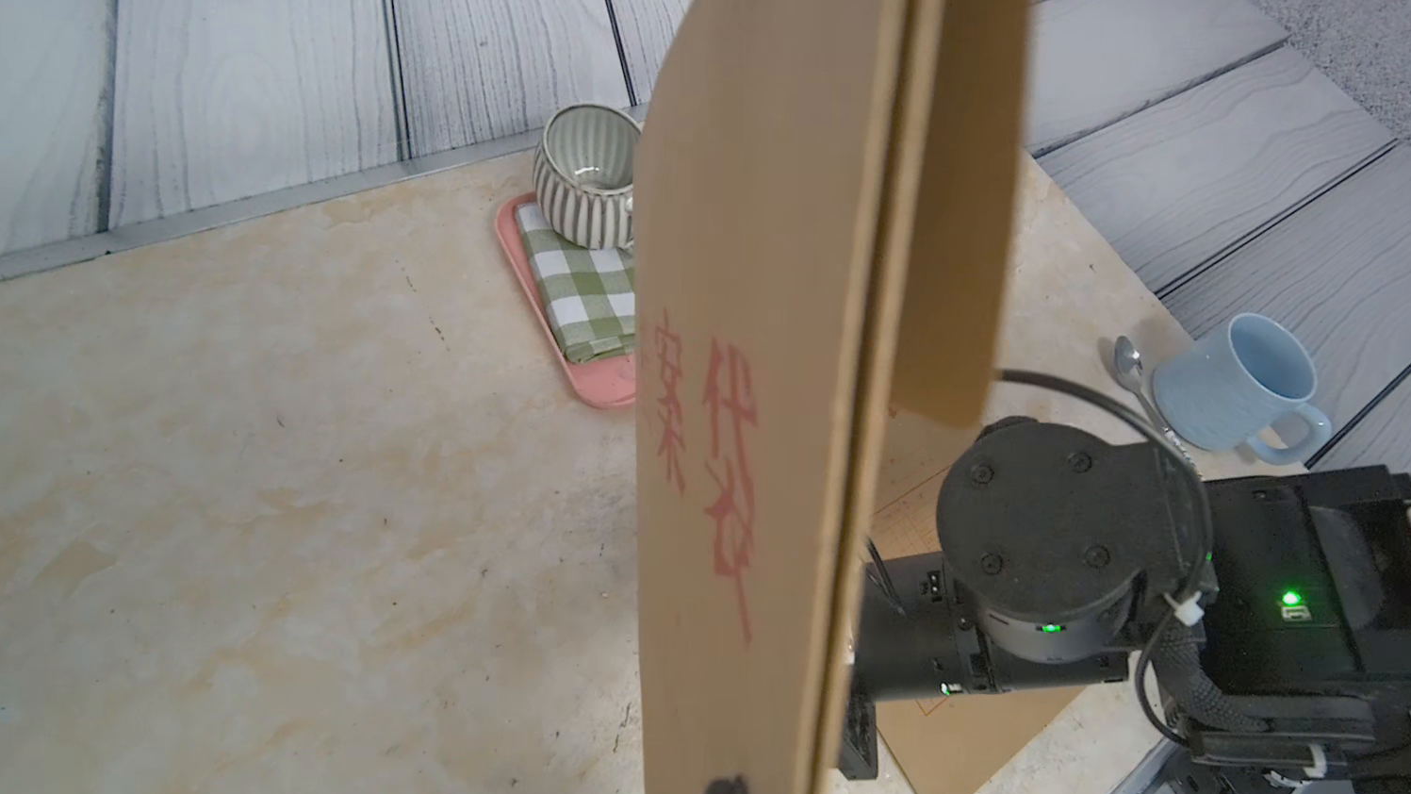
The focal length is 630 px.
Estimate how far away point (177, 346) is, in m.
0.458
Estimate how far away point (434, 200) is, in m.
0.558
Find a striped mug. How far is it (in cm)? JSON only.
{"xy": [591, 134], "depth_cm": 52.8}
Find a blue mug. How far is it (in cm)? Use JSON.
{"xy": [1232, 386], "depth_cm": 57.6}
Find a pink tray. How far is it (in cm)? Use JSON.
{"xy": [604, 381], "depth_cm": 51.1}
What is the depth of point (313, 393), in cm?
46.2
